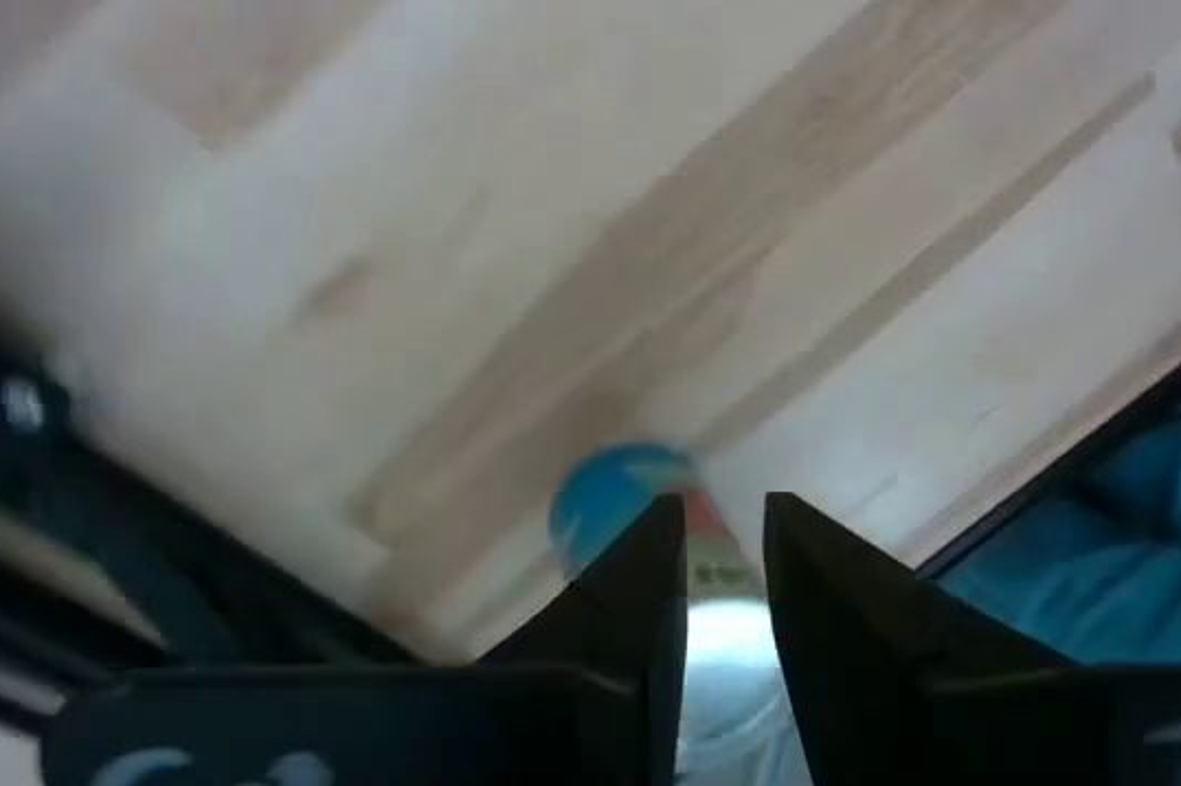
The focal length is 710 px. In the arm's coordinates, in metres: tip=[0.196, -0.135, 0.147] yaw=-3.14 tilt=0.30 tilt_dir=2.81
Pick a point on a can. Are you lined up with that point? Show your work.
Can: at (736, 611)
Going straight down, the gripper lands at: (563, 270)
Offset right in the image ~ 0.028 m
Offset up in the image ~ -0.073 m
Image right, in the arm's axes = (cos(yaw), sin(yaw)) = (cos(-3.14), sin(-3.14)) = (-1.000, -0.002)
Image up, in the arm's axes = (-sin(yaw), cos(yaw)) = (0.002, -1.000)
Move = offset right * image right + offset up * image up = 0.028 * (-1.000, -0.002) + (-0.073) * (0.002, -1.000) = (-0.028, 0.073) m
Goal = tip + move = (0.196, -0.135) + (-0.028, 0.073) = (0.168, -0.062) m
Distance to move = sqrt((-0.028)**2 + 0.073**2) = 0.078 m
Lined up (within 0.02 m)? 0.078 >= 0.02, so no
